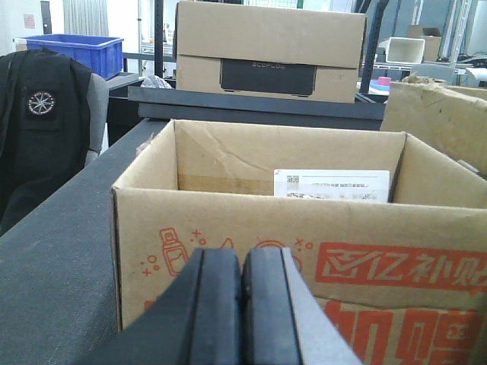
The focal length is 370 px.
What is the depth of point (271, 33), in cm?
94.3
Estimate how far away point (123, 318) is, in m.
0.231
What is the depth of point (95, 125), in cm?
112.5
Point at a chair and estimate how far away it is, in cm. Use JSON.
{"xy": [41, 122], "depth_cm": 104.6}
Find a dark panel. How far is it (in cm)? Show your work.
Location: (268, 77)
Endpoints: (220, 73), (314, 81)
Apparent span = sqrt((314 - 220)^2 + (81 - 73)^2) = 94 px
Real span: about 24.8 cm
Depth = focal length * real span / apparent span = 370 * 24.8 / 94 = 97.6 cm
